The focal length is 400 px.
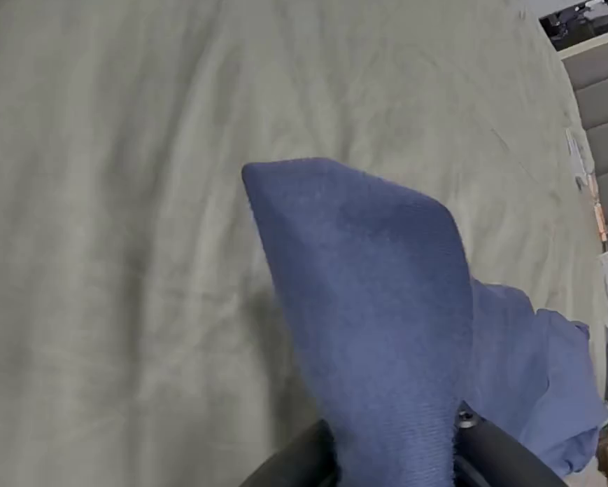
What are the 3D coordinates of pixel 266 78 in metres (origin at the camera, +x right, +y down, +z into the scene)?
(-0.018, -0.068, 0.159)

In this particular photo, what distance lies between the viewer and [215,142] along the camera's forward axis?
0.14 metres

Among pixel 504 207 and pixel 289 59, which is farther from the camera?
pixel 504 207

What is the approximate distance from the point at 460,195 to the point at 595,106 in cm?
109.5

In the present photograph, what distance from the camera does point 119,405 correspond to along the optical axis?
0.10 m

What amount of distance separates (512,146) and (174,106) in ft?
1.27

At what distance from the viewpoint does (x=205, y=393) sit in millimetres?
116

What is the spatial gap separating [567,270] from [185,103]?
54.2 cm

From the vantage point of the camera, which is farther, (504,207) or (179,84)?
(504,207)

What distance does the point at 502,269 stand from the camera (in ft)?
0.97

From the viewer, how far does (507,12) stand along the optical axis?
59.2 cm

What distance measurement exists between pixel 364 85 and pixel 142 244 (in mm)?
154

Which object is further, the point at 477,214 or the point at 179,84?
the point at 477,214

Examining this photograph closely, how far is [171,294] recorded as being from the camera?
0.12m

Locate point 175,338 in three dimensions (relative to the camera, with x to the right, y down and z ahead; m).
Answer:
(-0.039, 0.028, 0.114)

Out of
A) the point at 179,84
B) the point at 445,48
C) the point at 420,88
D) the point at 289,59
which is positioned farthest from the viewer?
the point at 445,48

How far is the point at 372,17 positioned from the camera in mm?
232

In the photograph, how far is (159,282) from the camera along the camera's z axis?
0.374 ft

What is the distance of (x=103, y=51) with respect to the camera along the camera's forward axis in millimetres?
110

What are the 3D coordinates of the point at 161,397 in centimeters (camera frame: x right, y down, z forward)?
(-4.2, 4.3, 10.6)

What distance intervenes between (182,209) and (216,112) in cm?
3.9

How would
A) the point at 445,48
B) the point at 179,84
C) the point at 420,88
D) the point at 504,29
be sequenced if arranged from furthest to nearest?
the point at 504,29 > the point at 445,48 > the point at 420,88 > the point at 179,84

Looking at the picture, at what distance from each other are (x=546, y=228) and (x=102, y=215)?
1.570 ft
